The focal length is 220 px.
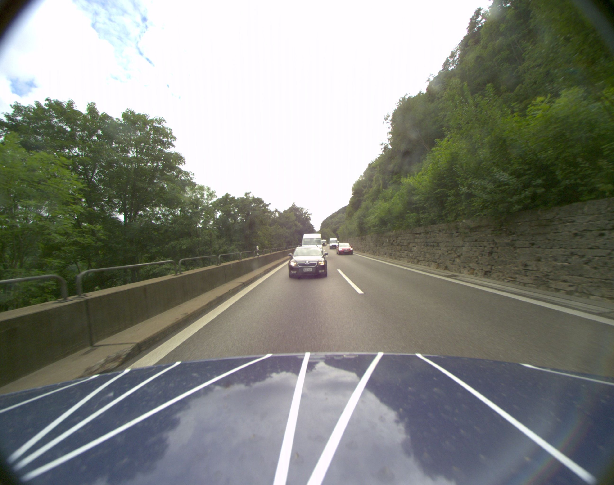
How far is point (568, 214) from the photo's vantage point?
544cm

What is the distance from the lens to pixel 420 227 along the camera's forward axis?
45.5 feet

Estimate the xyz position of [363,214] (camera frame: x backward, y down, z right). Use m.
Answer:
(-29.33, -4.14, 7.53)

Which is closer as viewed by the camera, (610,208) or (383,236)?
(610,208)

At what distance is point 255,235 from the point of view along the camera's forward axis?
104 feet

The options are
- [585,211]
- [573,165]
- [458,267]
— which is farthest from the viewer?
[458,267]

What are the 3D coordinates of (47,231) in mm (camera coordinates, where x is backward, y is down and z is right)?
(-7793, -488, -9425)

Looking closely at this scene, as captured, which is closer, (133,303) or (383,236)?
(133,303)

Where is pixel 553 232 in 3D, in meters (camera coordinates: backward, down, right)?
(-5.69, -0.32, 6.46)

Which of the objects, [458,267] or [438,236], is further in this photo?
[438,236]

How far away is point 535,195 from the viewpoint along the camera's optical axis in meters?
6.19

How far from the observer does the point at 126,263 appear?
1837 cm

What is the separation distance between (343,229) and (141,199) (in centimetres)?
4197

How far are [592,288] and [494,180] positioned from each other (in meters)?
4.03

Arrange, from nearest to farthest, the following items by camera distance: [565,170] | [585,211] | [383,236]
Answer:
1. [585,211]
2. [565,170]
3. [383,236]

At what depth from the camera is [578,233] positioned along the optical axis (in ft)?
16.8

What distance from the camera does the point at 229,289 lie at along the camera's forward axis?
7.53m

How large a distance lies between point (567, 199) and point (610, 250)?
2228mm

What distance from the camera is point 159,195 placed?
15.8m

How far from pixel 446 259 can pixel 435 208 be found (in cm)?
341

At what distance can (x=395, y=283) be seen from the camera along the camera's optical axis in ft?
27.7

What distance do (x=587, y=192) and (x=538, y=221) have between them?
3.54 feet

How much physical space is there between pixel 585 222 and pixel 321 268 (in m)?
8.16
